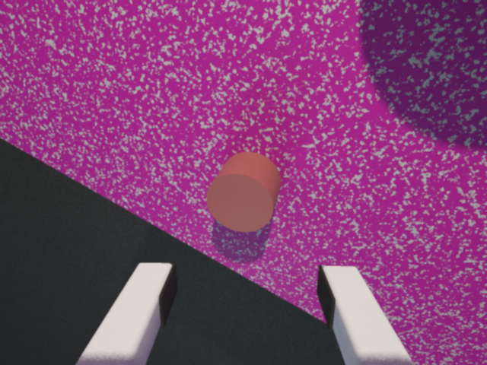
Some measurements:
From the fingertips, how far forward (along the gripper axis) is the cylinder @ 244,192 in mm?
52 mm.
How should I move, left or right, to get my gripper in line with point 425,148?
Right.
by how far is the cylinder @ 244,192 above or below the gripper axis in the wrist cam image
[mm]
Up by 10 mm.
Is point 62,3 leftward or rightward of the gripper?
Left.
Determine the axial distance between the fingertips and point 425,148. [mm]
54 mm.
